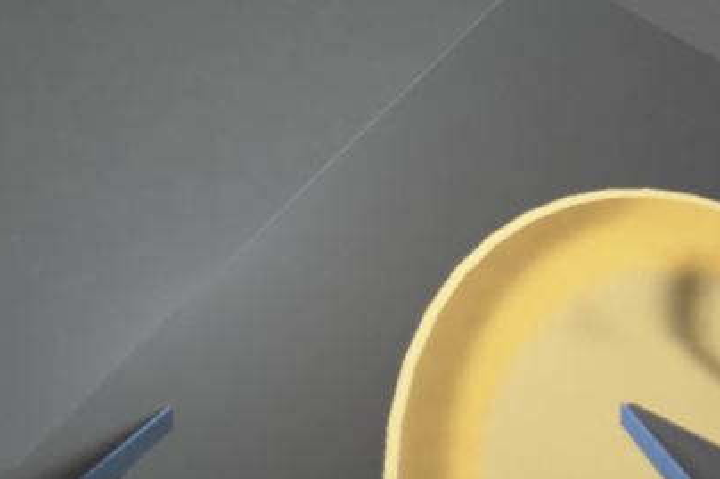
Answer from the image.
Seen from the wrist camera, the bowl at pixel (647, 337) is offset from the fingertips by ninety millimetres right.
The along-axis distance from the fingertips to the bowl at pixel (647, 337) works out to eighty-one millimetres.
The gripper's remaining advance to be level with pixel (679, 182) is one hundred forty-three millimetres.
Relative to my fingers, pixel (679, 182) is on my right.
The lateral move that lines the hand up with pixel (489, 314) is twenty-seven millimetres right.
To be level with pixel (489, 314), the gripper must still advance fifty-five millimetres.
